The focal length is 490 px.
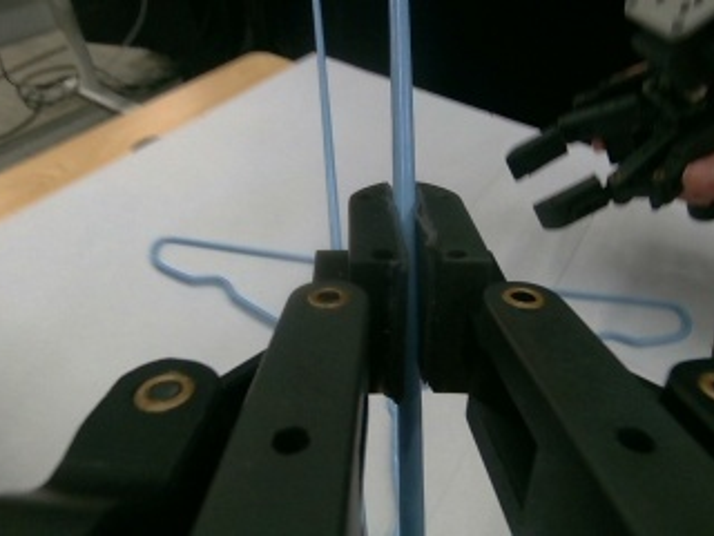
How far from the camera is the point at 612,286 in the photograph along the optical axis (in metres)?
0.361

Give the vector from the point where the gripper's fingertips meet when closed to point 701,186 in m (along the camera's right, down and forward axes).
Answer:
(0.187, -0.041, 0.158)

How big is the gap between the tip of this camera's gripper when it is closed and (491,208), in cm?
33.8

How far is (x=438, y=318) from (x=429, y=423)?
0.213 m

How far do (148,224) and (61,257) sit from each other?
66mm

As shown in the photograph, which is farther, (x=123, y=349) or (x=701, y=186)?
(x=123, y=349)

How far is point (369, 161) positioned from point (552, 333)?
41.3cm

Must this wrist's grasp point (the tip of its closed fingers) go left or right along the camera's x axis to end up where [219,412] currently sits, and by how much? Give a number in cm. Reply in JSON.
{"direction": "left", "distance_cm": 2.5}

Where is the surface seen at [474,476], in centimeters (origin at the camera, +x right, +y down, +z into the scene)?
(6.4, 11.3, 26.1)

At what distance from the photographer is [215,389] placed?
0.210ft

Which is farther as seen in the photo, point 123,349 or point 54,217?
point 54,217

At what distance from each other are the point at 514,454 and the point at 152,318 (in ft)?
0.991

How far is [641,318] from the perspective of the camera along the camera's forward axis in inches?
13.45

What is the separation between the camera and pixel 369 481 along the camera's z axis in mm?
258

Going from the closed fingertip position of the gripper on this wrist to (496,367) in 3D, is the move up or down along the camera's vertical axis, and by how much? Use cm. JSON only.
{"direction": "down", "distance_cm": 2.0}

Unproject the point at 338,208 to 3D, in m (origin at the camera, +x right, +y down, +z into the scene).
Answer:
(-0.016, -0.049, 0.404)

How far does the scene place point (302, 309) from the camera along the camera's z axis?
0.249 feet

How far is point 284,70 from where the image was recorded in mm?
598

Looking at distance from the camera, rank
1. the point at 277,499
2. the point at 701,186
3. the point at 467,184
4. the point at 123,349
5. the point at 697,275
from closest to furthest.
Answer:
the point at 277,499, the point at 701,186, the point at 123,349, the point at 697,275, the point at 467,184

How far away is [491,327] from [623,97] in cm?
30.9

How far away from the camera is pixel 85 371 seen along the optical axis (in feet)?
0.975

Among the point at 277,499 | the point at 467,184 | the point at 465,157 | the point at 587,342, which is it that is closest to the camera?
the point at 277,499

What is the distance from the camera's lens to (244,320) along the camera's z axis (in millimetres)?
330

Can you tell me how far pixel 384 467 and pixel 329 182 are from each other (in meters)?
0.251

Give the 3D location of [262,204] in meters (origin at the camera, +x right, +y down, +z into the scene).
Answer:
(-0.081, -0.054, 0.416)

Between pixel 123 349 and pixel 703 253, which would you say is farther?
pixel 703 253

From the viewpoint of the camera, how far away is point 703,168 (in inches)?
10.36
